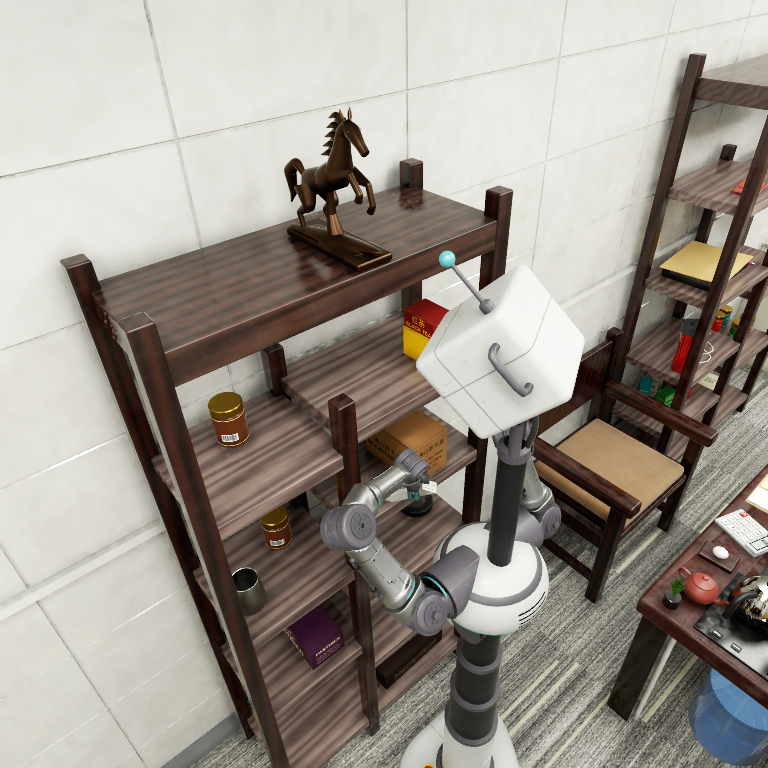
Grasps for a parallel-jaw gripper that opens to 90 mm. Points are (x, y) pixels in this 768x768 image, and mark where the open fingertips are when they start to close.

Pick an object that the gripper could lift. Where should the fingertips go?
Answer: [[119, 346], [160, 330]]

